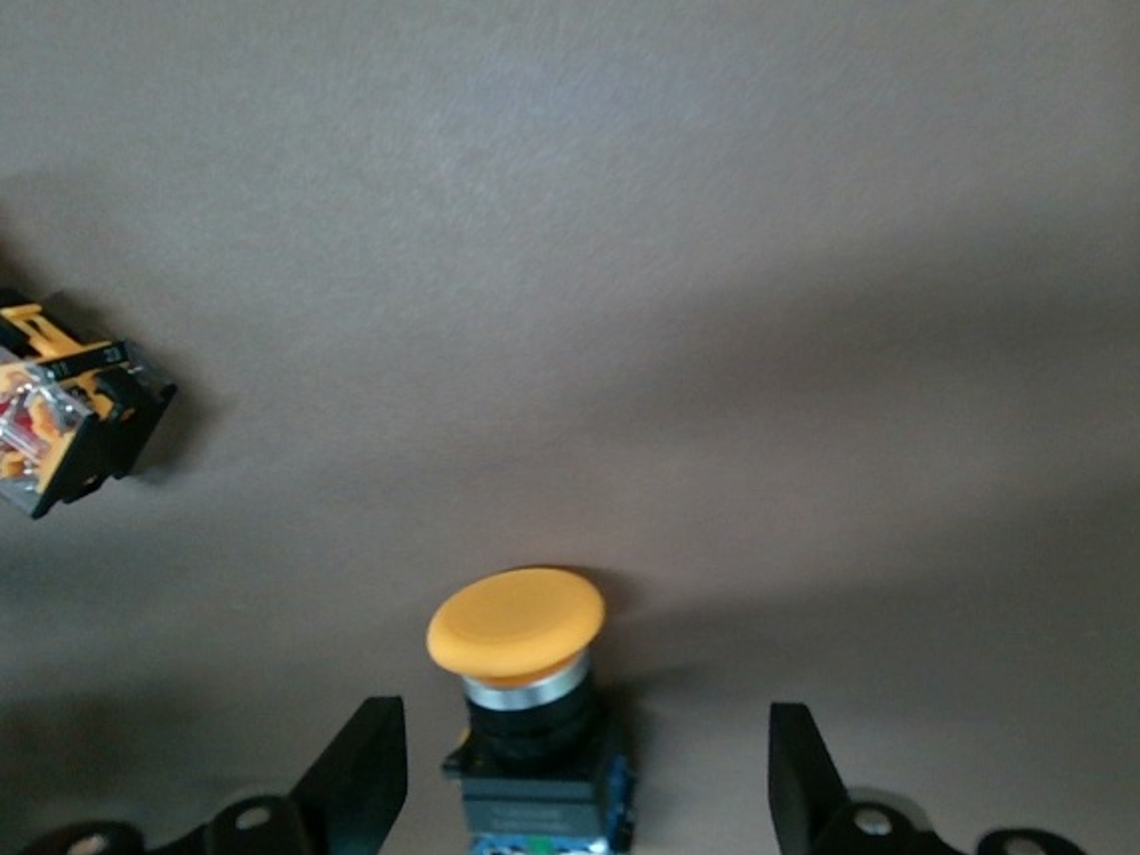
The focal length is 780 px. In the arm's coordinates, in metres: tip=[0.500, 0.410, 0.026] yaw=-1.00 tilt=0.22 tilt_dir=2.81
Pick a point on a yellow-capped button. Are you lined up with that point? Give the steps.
Yellow-capped button: at (524, 718)
Going straight down, the gripper lands at: (602, 710)
Gap right in the image ≈ -0.013 m
Gap up in the image ≈ 0.005 m
Image right, in the arm's axes = (cos(yaw), sin(yaw)) = (cos(-1.00), sin(-1.00)) = (0.540, -0.841)
Image up, in the arm's axes = (-sin(yaw), cos(yaw)) = (0.841, 0.540)
Move = gap right × image right + gap up × image up = -0.013 × (0.540, -0.841) + 0.005 × (0.841, 0.540) = (-0.003, 0.014) m
New position = tip + move = (0.500, 0.410) + (-0.003, 0.014) = (0.497, 0.424) m
Distance to move = √((-0.003)² + 0.014²) = 0.014 m
Lined up (within 0.02 m)? 0.014 < 0.02, so yes
